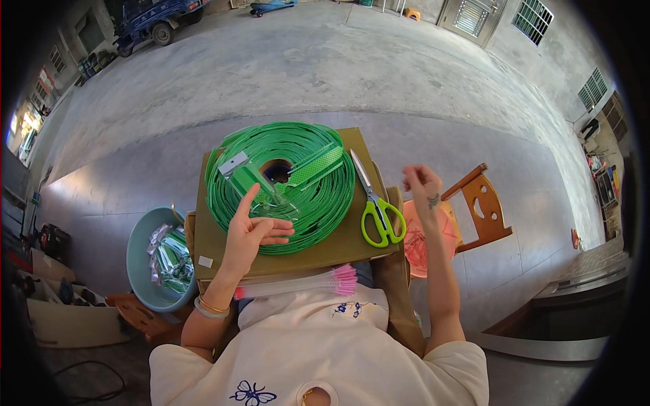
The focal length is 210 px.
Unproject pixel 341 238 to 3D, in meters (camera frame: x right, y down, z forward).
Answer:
(0.045, 0.071, 0.421)

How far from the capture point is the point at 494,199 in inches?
18.35

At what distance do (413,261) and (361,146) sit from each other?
41.0 cm

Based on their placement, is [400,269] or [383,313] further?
[400,269]

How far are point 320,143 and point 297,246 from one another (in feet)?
0.765

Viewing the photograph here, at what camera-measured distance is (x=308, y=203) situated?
40.1 cm

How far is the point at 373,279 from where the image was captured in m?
0.481

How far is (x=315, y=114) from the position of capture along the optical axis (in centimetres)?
119.2

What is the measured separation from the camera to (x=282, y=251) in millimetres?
367

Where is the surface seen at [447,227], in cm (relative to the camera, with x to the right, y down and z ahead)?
(42.6, 7.9, 59.9)

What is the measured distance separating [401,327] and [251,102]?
1461 millimetres

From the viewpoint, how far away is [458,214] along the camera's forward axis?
1.031 m

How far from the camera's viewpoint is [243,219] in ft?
0.949

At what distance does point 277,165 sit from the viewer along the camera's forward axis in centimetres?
44.2

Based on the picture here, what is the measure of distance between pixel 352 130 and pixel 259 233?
0.390m

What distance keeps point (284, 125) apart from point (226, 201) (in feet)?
0.776

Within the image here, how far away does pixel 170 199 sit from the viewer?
3.397 feet

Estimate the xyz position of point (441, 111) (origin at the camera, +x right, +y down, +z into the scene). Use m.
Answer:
(0.944, -0.720, 1.294)

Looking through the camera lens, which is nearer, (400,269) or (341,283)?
(341,283)

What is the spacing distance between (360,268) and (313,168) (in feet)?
0.836
